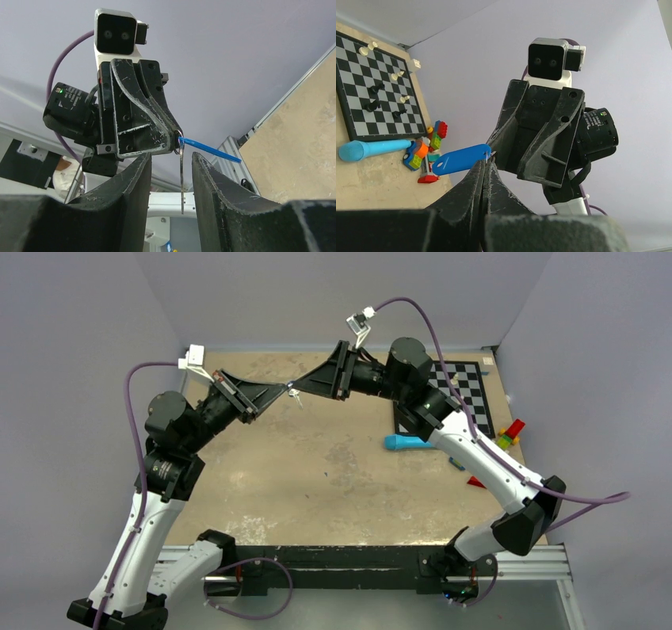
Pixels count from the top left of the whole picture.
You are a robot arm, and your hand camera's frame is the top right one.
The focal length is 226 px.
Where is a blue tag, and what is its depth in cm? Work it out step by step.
Location: (461, 158)
Edges: (459, 149), (464, 170)
Span in pixels = sqrt((464 - 459)^2 + (170 - 149)^2) = 22 px
True span ≈ 1.7 cm
Depth = focal length * true span / span in pixels = 226 * 1.7 / 22 = 17.5 cm
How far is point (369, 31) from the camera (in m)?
0.77
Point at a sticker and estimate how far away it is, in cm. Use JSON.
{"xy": [592, 126], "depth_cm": 29.4}
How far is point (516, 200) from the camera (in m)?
0.08
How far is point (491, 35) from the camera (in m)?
0.89
